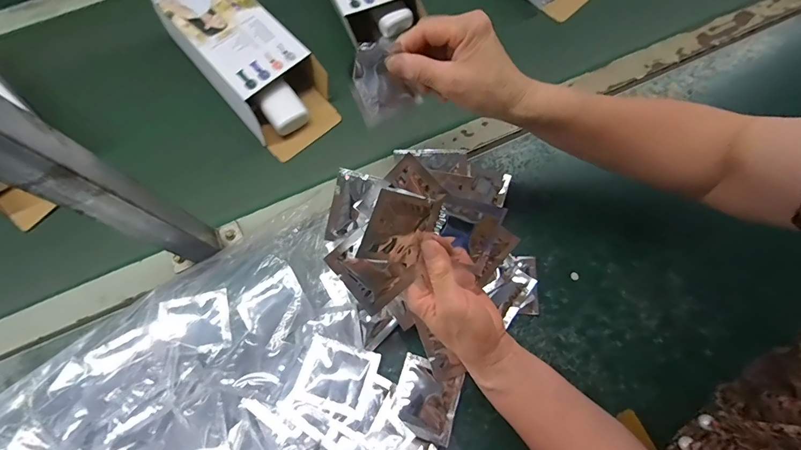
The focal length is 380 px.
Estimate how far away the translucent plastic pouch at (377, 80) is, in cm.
37.2
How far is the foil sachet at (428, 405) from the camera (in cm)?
38.5
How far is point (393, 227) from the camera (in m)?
0.32
